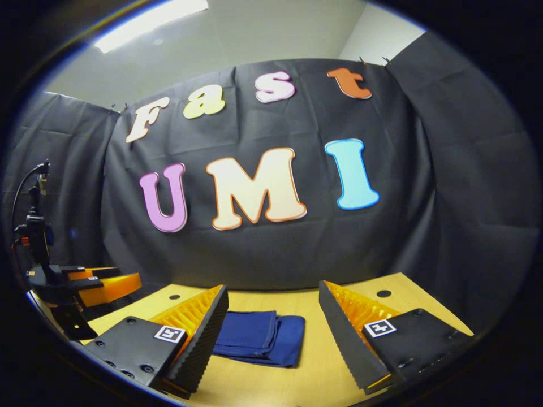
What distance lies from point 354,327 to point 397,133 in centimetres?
86.8

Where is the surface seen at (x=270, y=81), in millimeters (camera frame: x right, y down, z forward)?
(-9, -701, 728)

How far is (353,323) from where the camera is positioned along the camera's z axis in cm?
7.4

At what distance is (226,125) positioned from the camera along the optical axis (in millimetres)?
729

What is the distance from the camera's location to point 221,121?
2.403 feet

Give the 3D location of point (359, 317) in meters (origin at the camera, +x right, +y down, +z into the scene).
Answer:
(0.053, 0.078, 0.080)

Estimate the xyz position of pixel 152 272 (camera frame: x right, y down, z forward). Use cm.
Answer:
(-64.3, 41.7, 75.9)

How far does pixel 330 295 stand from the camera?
11.9cm

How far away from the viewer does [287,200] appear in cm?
67.2

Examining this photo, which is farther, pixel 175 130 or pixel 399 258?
pixel 175 130

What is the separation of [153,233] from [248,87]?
94.7 centimetres

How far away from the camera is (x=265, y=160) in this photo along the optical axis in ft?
2.281

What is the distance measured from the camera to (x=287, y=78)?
714 mm

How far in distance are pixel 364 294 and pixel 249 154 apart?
29.74 inches

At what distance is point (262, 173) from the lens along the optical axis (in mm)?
693

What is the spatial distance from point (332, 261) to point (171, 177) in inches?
31.27

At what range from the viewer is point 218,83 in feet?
2.448

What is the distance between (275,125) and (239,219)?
0.464 metres

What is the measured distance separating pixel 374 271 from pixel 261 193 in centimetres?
59.7
